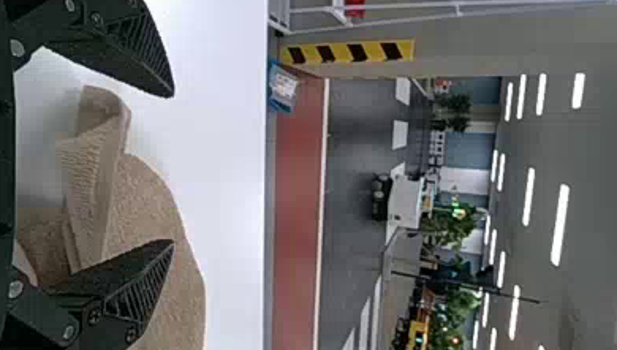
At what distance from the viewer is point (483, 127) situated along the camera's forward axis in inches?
518.54

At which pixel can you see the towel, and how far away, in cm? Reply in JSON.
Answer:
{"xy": [154, 217], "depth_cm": 29.2}

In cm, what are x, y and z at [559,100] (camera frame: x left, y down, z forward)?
(-434.3, -129.1, 593.1)

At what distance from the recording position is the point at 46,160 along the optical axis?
0.23m

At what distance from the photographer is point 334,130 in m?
3.28

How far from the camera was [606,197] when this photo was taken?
153.88 inches

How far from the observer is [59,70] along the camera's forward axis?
0.740 feet

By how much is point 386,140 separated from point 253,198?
18.095 feet

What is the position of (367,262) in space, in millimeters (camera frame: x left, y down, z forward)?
(-890, 1307, 5198)

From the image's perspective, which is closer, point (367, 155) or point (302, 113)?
point (302, 113)

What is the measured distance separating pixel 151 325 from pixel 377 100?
4.91m

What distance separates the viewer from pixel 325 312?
136.50 inches

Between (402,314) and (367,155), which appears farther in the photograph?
(402,314)

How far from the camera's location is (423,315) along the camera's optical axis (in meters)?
10.22

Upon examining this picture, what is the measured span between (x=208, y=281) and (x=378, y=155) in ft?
16.73

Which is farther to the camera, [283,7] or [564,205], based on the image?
[564,205]

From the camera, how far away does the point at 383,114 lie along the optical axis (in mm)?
5398

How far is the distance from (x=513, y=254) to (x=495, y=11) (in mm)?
8358
